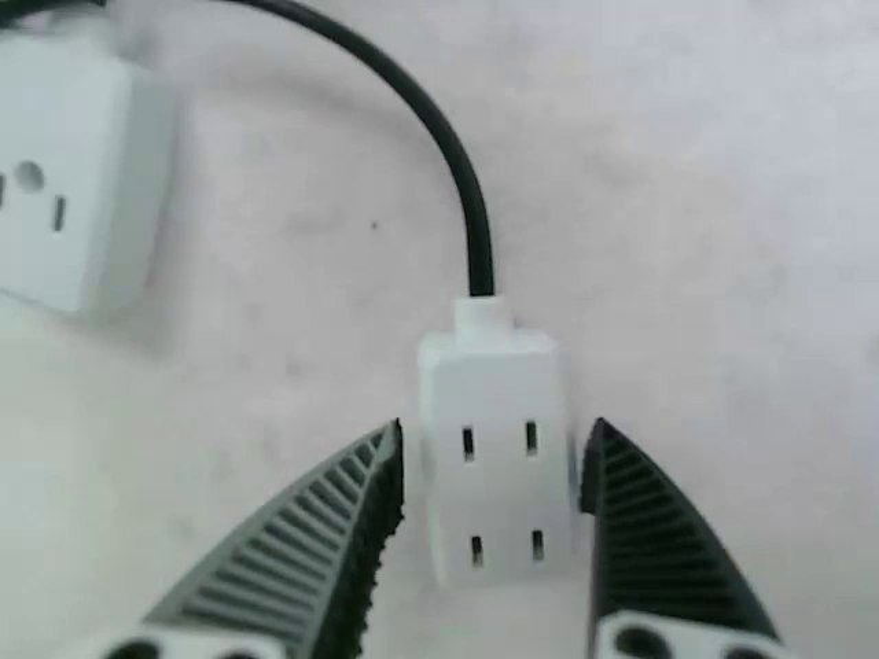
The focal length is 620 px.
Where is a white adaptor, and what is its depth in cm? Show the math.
Pixel: (499, 446)
Edges: (487, 298), (508, 579)
Span in the image = √((508 - 487)² + (579 - 298)²) = 282 px
Physical span ≈ 5.5 cm
Depth = focal length · physical span / span in the image = 620 · 5.5 / 282 = 12.1 cm
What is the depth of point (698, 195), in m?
0.122
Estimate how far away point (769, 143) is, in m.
0.118
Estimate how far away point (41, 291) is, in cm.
12.2
